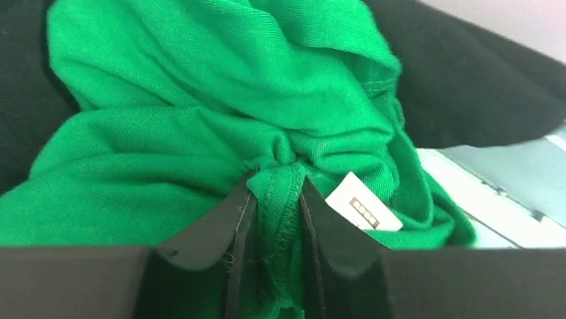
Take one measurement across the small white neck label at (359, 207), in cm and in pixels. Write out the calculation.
Physical span ~ 2.2 cm
Edge pixels: (338, 186), (381, 229)
Span in the image = sqrt((381 - 338)**2 + (229 - 186)**2) = 61 px
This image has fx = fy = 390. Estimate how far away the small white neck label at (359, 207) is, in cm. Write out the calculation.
Distance = focal length * physical span / span in the image = 390 * 2.2 / 61 = 14.1 cm
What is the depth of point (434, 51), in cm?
13.9
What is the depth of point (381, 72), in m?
0.142
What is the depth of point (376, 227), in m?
0.134
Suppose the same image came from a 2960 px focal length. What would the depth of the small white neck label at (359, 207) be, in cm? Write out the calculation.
Distance = focal length * physical span / span in the image = 2960 * 2.2 / 61 = 106.8 cm
